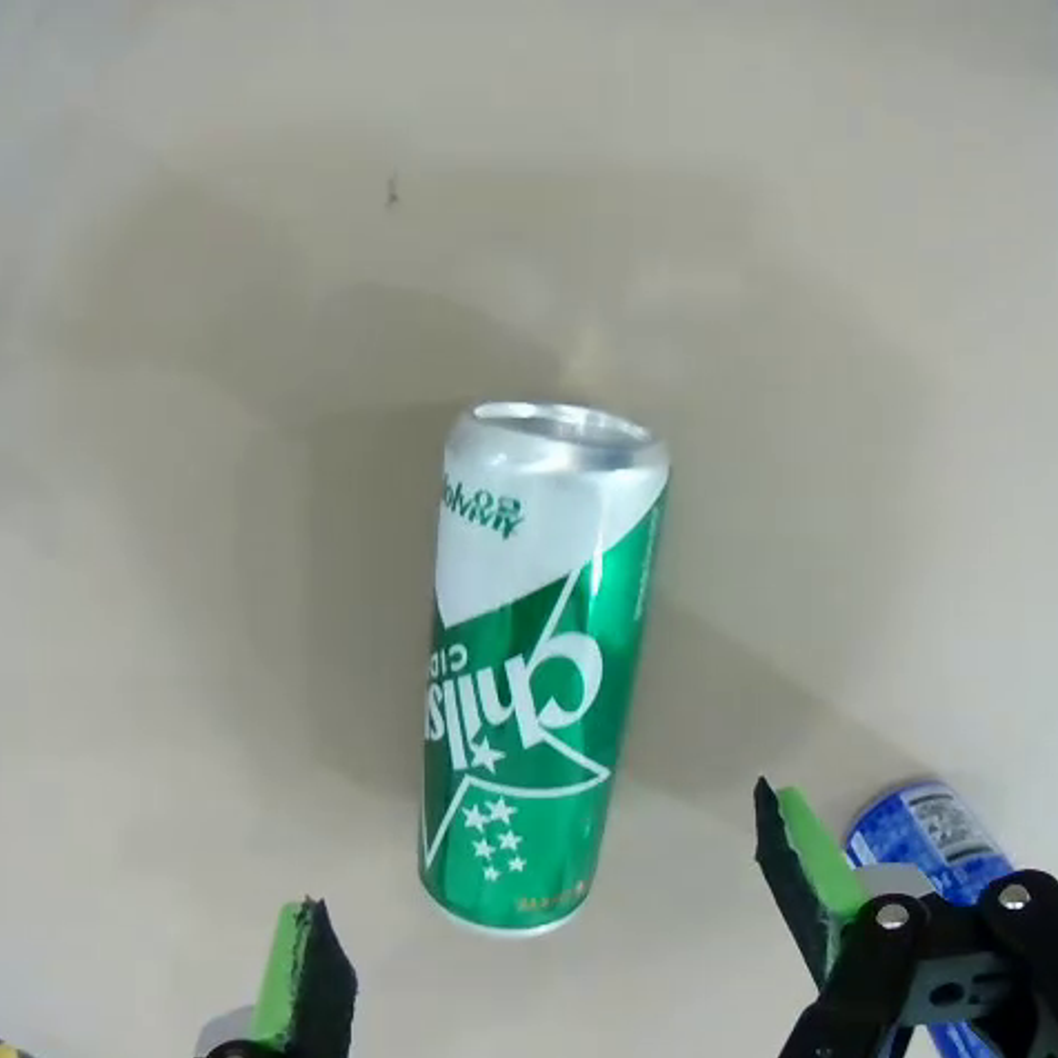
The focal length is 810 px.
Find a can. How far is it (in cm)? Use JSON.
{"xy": [536, 667], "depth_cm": 17.7}
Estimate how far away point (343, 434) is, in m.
0.205
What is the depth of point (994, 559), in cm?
23.6
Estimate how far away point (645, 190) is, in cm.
18.6
